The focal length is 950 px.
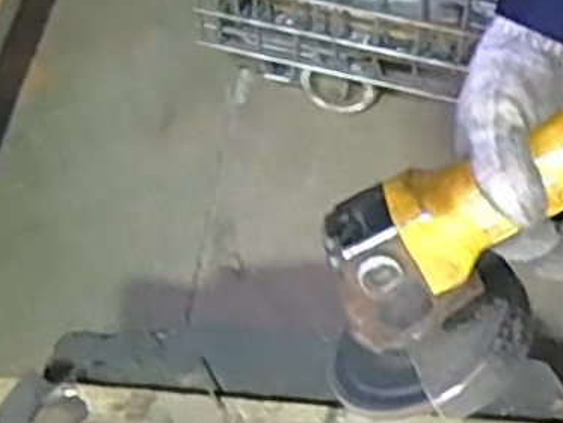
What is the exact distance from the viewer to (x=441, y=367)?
0.43 metres

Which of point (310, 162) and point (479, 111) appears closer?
point (479, 111)

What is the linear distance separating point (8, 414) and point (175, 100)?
923mm

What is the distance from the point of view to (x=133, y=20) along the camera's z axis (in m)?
1.58

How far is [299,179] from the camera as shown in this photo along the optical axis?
4.441ft

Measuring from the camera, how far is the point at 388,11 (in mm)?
1188

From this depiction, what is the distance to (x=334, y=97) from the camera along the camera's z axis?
1391mm

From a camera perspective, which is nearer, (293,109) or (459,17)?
(459,17)

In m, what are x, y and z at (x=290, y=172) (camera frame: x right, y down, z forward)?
(0.013, -0.055, 1.361)

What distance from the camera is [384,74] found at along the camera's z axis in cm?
131.3

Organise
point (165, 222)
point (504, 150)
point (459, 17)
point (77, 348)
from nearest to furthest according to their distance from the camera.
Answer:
point (504, 150) < point (77, 348) < point (459, 17) < point (165, 222)

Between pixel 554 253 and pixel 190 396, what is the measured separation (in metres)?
0.31

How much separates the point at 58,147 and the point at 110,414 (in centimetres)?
85.8

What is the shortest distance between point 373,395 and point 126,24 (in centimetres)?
121.7

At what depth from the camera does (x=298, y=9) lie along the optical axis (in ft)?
4.14

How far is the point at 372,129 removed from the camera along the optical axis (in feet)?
4.55

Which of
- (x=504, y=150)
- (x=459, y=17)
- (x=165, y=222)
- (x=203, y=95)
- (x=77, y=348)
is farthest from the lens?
(x=203, y=95)

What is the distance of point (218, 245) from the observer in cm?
130.0

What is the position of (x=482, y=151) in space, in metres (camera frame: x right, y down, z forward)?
(0.086, -0.026, 0.403)

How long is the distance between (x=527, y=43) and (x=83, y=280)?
969 millimetres

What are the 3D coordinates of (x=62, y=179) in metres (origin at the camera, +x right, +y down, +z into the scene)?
(-0.315, -0.048, 1.411)

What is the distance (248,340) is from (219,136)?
789mm

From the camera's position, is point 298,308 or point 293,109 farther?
point 293,109
